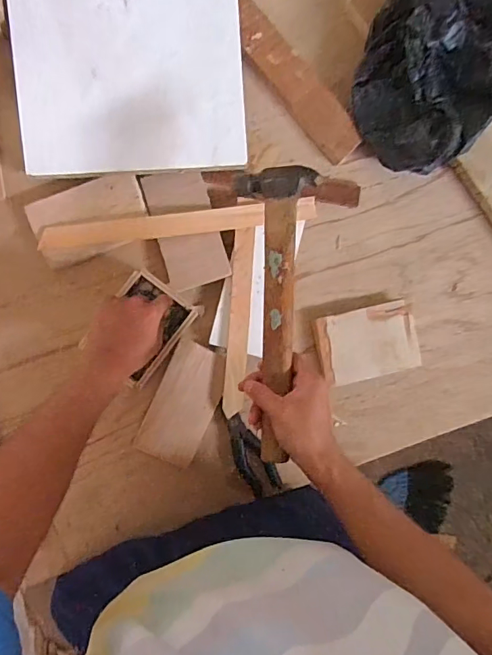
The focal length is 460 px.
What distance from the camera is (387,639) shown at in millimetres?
274

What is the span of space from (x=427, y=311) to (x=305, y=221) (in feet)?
0.720

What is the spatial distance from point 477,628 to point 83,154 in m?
0.652

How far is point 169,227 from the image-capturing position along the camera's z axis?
626 millimetres

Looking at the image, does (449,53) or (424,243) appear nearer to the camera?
(449,53)

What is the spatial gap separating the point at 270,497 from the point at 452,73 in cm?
58.7

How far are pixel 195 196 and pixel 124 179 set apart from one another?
0.095m

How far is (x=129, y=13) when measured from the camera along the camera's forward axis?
60.3cm

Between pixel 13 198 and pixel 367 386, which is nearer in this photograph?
pixel 13 198

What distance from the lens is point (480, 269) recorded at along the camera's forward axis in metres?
0.699

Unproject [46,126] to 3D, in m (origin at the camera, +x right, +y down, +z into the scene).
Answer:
(-0.252, -0.251, 0.591)

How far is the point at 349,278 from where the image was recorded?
671 millimetres

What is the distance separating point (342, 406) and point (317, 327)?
0.123 metres

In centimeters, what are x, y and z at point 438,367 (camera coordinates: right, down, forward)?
(27.6, 6.1, 69.4)

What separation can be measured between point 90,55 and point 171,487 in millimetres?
570

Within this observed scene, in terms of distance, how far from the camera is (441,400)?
696 millimetres

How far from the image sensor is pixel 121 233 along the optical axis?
2.031 ft

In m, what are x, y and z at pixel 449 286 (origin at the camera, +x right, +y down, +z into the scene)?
(0.287, -0.054, 0.696)

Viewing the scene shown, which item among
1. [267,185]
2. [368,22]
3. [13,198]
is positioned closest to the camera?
[267,185]

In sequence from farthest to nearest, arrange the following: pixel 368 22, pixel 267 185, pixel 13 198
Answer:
pixel 368 22, pixel 13 198, pixel 267 185

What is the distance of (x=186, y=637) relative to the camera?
0.293 meters

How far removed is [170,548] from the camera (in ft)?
2.006

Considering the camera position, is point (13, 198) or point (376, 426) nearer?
point (13, 198)
